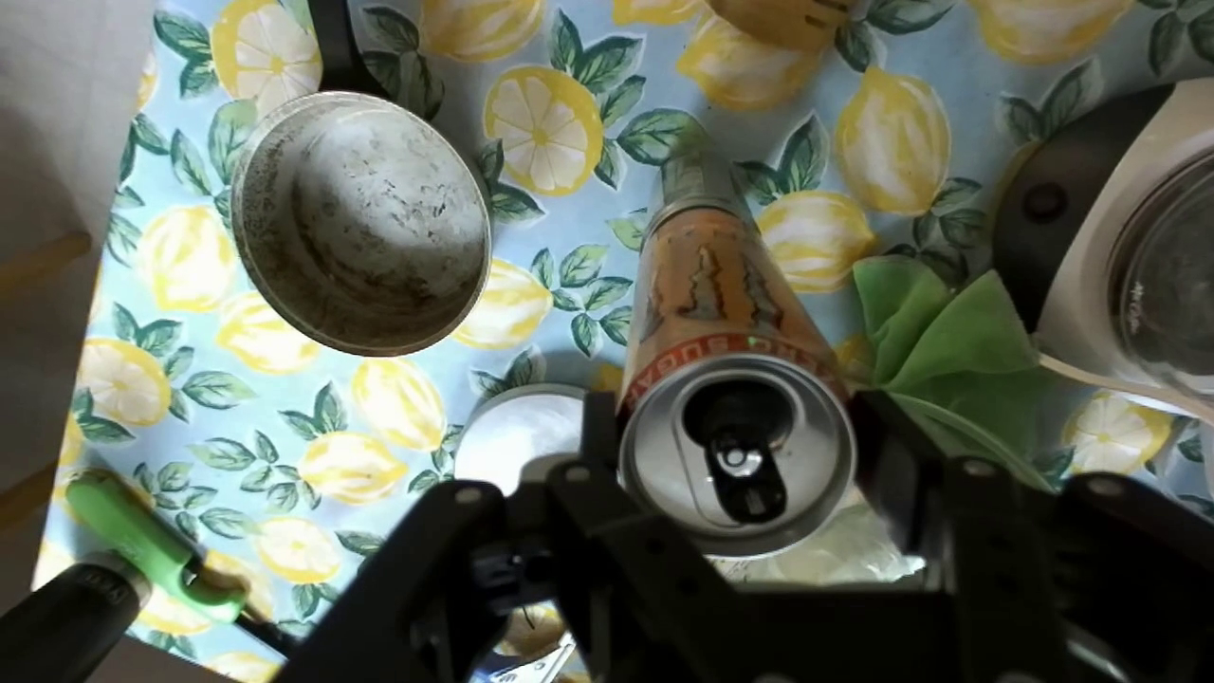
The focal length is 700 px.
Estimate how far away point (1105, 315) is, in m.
0.406
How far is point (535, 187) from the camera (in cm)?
46.0
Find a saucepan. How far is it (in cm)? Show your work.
Position in the image: (361, 228)
Endpoints: (246, 268), (432, 126)
Size in the image = √((432 - 246)² + (268 - 126)²) = 234 px
Actual size ≈ 14.9 cm
Distance = focal length × actual size / size in the image = 700 × 14.9 / 234 = 44.6 cm
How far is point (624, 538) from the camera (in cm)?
9.7
